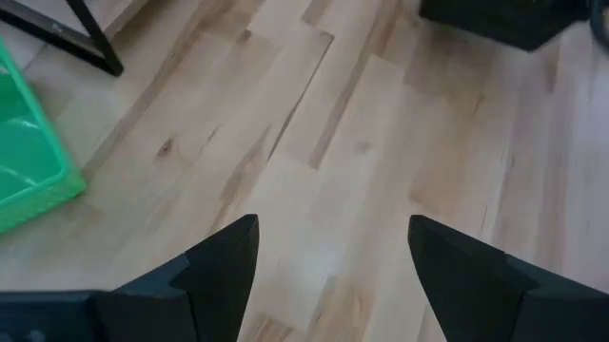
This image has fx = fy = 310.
If the hand keeps moving straight where it points, how far until the fingertips are level with the green basket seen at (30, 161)?
a) 8.8 cm
b) 14.8 cm
-> b) 14.8 cm
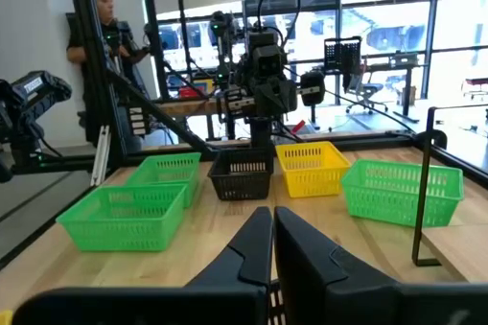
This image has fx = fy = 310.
If the hand keeps moving straight where it points, how far until the fingertips are level with the yellow basket seen at (306, 174)?
a) 40.5 cm
b) 4.9 cm
c) 9.9 cm
d) 20.1 cm
-> a) 40.5 cm
